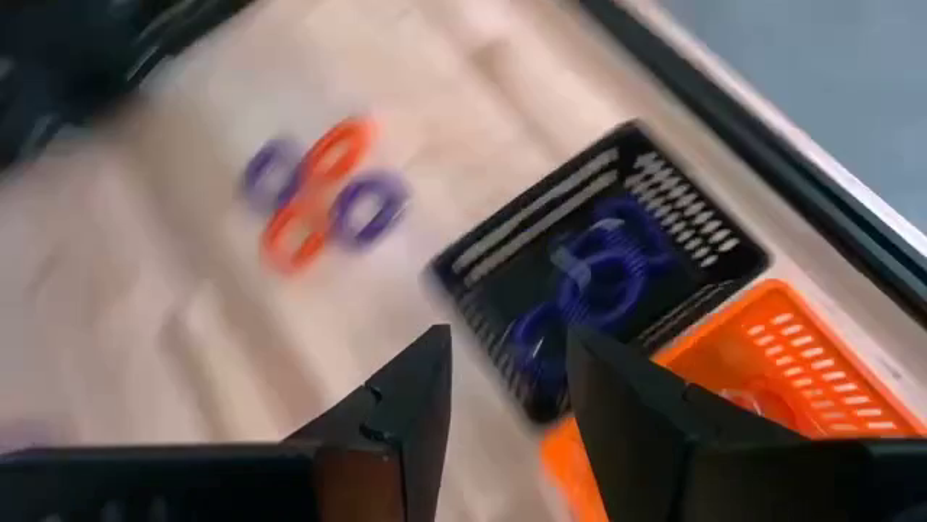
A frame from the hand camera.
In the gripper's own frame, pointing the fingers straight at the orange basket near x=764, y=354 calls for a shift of 16 centimeters right and 9 centimeters down.
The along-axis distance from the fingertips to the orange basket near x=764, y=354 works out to 14 centimeters.
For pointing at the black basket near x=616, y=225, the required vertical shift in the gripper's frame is down.
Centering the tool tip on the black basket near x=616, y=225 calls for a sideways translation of 8 centimeters right.
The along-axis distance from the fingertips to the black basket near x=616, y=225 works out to 19 centimeters.
